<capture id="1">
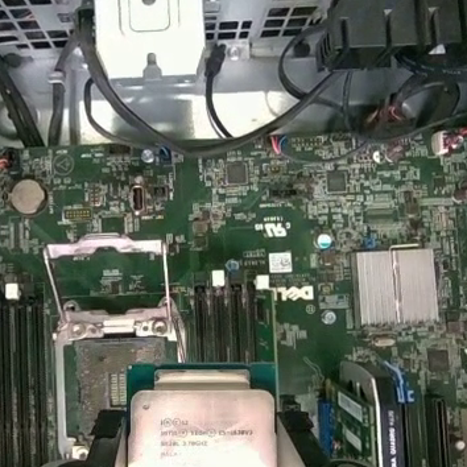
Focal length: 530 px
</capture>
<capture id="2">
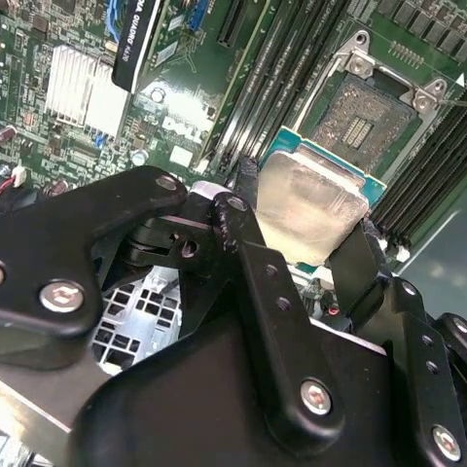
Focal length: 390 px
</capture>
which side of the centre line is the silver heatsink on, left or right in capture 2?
left
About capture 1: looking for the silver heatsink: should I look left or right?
right
